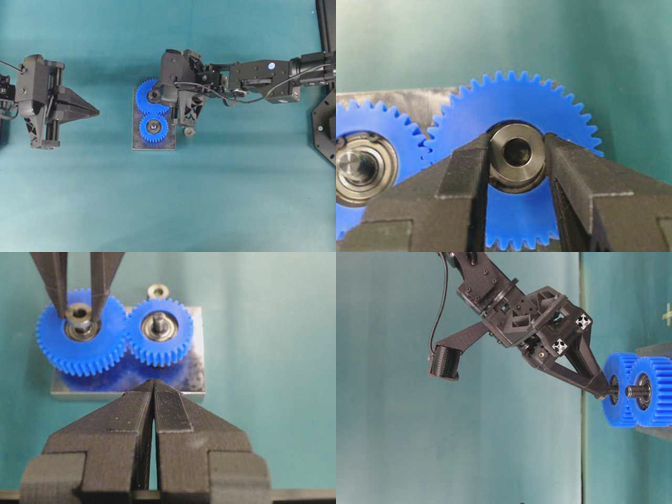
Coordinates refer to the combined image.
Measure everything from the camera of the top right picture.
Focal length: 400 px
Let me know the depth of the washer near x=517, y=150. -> About 18.3 cm from the camera.
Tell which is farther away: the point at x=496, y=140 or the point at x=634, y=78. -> It's the point at x=634, y=78.
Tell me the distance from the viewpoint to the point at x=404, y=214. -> It's about 8.0 cm away.
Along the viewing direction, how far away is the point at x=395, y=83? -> Around 25.6 cm.
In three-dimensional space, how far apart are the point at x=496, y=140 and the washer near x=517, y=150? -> It's about 1.1 cm.
